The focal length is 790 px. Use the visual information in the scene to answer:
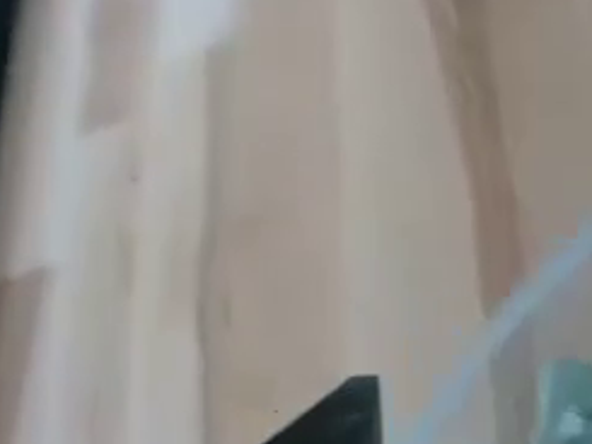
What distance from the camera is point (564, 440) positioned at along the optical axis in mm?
131

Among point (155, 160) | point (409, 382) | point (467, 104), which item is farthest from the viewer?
point (155, 160)

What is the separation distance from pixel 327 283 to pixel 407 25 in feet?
0.29

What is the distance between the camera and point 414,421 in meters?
0.20

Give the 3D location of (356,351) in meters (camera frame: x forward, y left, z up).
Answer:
(0.218, -0.017, -0.036)

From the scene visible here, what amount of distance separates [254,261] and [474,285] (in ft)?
0.26

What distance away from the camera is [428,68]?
0.787ft

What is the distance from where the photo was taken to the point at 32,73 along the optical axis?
15.09 inches

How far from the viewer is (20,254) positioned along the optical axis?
337 millimetres

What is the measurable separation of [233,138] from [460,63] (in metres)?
0.09

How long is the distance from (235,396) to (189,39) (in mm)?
149

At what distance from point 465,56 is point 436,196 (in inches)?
1.78

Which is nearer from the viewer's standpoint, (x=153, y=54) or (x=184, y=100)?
(x=184, y=100)

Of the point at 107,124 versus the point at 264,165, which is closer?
the point at 264,165

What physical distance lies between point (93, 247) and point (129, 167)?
0.108ft

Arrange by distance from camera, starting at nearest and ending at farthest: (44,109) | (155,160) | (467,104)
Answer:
1. (467,104)
2. (155,160)
3. (44,109)

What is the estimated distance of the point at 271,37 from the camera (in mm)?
291

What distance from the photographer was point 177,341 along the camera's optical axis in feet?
0.87

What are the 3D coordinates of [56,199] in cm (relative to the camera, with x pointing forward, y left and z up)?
(33.6, 9.3, 0.8)

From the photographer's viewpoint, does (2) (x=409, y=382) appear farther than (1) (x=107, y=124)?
No

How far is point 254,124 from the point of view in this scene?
280mm

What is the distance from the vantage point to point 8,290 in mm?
333

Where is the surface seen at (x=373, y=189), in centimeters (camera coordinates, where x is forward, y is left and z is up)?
(23.6, -2.4, 1.0)
